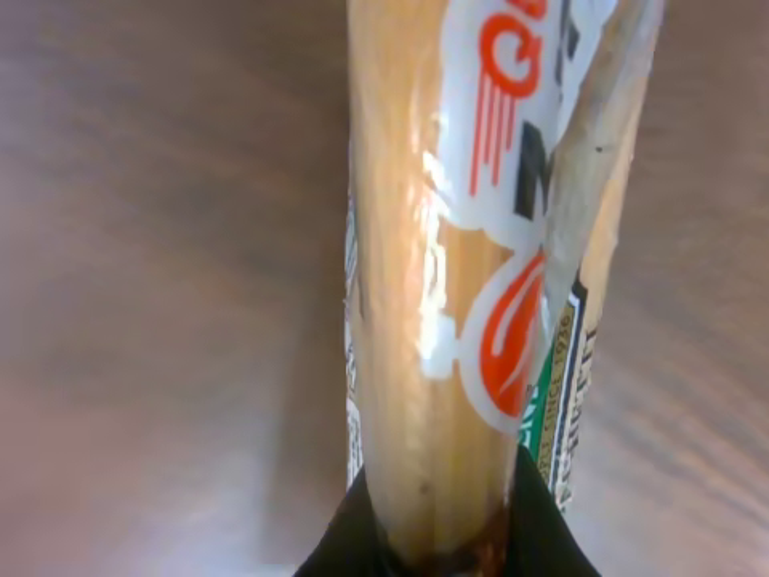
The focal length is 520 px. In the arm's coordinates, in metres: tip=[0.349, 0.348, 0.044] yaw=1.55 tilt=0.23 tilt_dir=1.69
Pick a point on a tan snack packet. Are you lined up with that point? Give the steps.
Tan snack packet: pixel (415, 321)
Where the gripper would land: (401, 345)
Offset right in the image ~ -0.009 m (measured in the arm's xy plane; from this camera angle, the point appears right of the landing spot)
Offset up in the image ~ 0.046 m
Image right, in the arm's axes = (cos(yaw), sin(yaw)) = (cos(1.55), sin(1.55)) = (0.021, 1.000)
Image up, in the arm's axes = (-sin(yaw), cos(yaw)) = (-1.000, 0.021)
Move = offset right * image right + offset up * image up = -0.009 * (0.021, 1.000) + 0.046 * (-1.000, 0.021) = (-0.046, -0.008) m
Target = tip + move = (0.349, 0.348) + (-0.046, -0.008) = (0.303, 0.340) m
Distance to move = sqrt((-0.046)**2 + (-0.008)**2) = 0.047 m
Lined up (within 0.02 m)? 0.047 >= 0.02, so no
